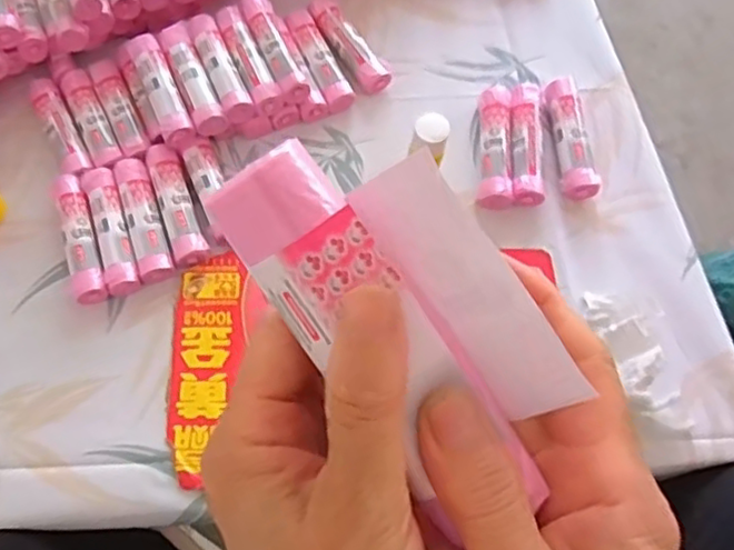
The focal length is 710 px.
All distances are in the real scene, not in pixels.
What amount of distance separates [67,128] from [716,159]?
1.02 m

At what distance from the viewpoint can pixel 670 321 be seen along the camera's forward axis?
0.61m

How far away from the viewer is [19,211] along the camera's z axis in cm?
59.0

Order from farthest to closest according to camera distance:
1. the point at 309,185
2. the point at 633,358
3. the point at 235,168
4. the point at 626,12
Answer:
the point at 626,12 > the point at 235,168 > the point at 633,358 > the point at 309,185

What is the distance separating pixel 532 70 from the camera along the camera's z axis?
2.357 ft

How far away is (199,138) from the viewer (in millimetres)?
617

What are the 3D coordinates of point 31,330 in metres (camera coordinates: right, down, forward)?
(-0.274, 0.046, 0.552)

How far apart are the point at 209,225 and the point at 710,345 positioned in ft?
1.38

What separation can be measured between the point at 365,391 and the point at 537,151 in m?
0.51

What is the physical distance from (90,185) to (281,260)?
1.568 ft

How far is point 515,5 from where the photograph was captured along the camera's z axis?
0.74 meters

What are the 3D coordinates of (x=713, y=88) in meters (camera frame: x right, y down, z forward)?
(0.576, -0.316, 1.274)

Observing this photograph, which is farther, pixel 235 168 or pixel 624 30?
pixel 624 30

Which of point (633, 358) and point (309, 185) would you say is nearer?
point (309, 185)

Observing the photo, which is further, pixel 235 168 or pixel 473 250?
pixel 235 168

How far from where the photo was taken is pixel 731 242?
1.15m

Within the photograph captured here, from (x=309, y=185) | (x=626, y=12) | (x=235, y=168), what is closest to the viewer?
(x=309, y=185)

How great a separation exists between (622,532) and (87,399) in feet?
1.47

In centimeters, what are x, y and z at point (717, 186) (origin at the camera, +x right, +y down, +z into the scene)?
(53.8, -14.0, 118.1)

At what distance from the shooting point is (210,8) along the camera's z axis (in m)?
0.70

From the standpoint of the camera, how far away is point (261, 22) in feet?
2.14

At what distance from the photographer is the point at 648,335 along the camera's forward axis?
23.27 inches

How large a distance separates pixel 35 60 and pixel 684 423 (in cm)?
62.8
